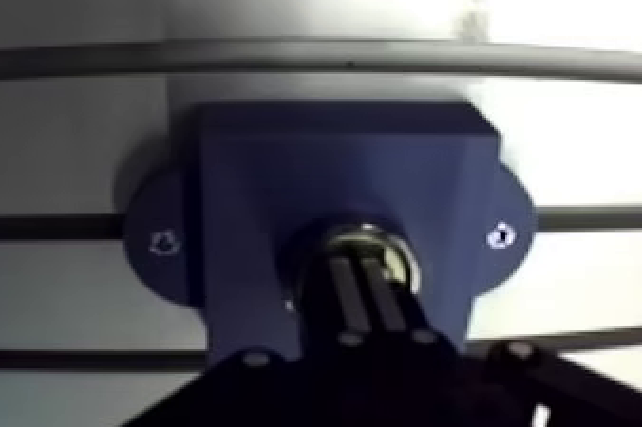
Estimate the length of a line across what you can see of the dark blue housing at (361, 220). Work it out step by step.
Real span ≈ 11.7 cm
Opposite edges: (124, 239), (533, 208)
Span in the image = √((533 - 124)² + (239 - 208)²) = 410 px
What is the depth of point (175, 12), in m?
0.180
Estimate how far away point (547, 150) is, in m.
0.198
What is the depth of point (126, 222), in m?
0.199
